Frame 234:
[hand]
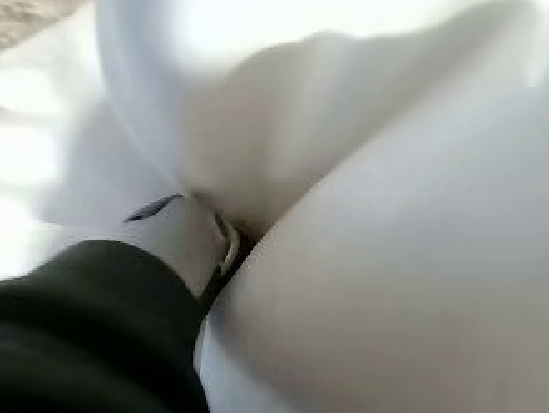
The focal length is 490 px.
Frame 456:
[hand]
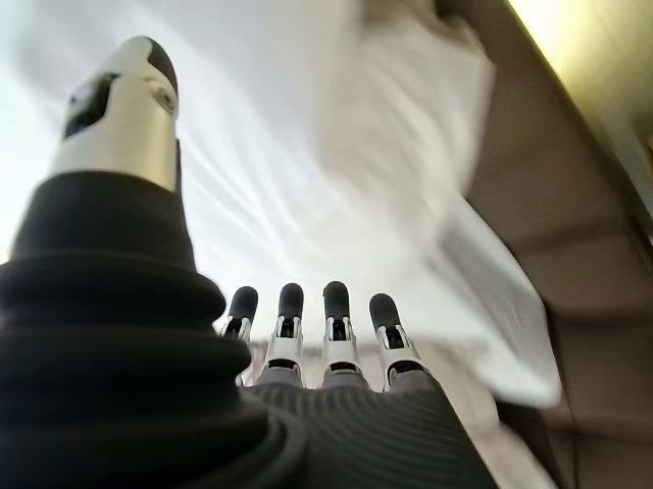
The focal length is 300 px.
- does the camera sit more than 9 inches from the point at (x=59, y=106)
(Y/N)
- Y.
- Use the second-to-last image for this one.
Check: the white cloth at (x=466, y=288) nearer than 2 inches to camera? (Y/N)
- N.
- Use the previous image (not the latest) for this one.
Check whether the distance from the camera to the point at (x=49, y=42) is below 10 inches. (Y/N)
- Y.
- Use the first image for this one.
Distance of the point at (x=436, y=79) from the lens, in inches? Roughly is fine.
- About 5 inches.
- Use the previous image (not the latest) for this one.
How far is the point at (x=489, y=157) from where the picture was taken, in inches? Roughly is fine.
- About 4 inches.
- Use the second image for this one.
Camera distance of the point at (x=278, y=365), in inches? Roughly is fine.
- About 4 inches.
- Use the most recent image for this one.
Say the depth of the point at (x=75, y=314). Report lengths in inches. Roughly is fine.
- About 2 inches.
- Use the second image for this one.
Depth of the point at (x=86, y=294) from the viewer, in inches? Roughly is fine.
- About 2 inches.
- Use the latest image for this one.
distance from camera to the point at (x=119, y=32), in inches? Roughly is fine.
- About 11 inches.
